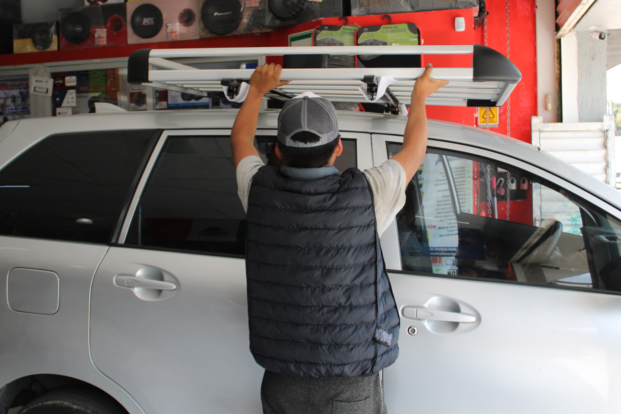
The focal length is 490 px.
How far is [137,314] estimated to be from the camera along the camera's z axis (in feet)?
5.60

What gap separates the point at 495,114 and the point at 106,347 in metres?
4.20

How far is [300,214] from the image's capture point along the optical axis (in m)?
1.27

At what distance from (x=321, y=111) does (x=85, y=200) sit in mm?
1037

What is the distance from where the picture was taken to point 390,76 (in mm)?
1629

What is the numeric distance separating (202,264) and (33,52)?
5.37 m

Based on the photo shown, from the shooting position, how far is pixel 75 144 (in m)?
1.95

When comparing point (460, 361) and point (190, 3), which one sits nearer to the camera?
point (460, 361)

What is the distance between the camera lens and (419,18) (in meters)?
4.33

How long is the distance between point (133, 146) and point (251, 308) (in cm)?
90

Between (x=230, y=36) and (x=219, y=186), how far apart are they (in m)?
3.87

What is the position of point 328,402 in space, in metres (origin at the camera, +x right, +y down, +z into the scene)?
(0.05, 0.52, 1.32)

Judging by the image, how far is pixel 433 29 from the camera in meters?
4.32

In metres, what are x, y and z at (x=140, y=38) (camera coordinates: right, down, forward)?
(-1.87, -1.85, 5.33)

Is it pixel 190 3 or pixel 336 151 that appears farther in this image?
pixel 190 3

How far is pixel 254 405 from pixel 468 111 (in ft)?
11.5

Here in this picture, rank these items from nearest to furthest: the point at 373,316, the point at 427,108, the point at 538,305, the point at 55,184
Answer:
the point at 373,316, the point at 538,305, the point at 55,184, the point at 427,108

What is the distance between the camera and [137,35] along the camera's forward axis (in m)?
5.33

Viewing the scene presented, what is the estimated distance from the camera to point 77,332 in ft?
5.74

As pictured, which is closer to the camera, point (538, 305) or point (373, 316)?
point (373, 316)

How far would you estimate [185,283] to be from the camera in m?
1.67

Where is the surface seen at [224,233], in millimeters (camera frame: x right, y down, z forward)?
(-307, 95, 1738)

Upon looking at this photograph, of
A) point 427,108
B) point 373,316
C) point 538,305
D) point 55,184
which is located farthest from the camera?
point 427,108
